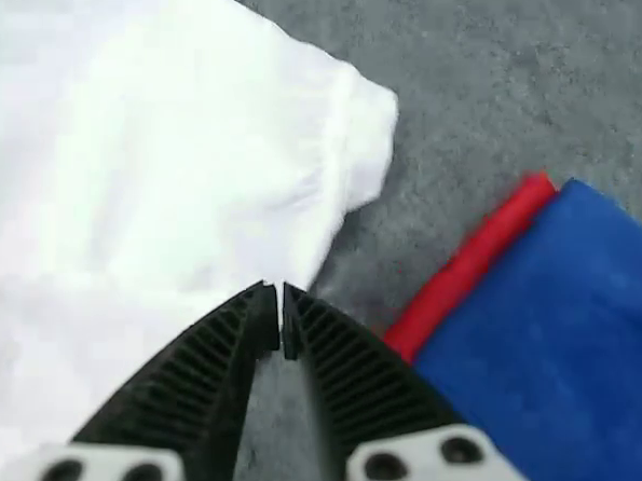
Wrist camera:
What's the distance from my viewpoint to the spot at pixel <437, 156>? I'd say 9.8in.
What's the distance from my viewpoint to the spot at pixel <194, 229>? I'd say 7.8in.
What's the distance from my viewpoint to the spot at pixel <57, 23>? I'd say 7.5in.
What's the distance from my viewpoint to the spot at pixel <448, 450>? I'd say 3.1in.
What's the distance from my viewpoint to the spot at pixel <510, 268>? I'd say 8.9in.
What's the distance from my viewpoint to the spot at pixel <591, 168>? I'd say 10.9in.
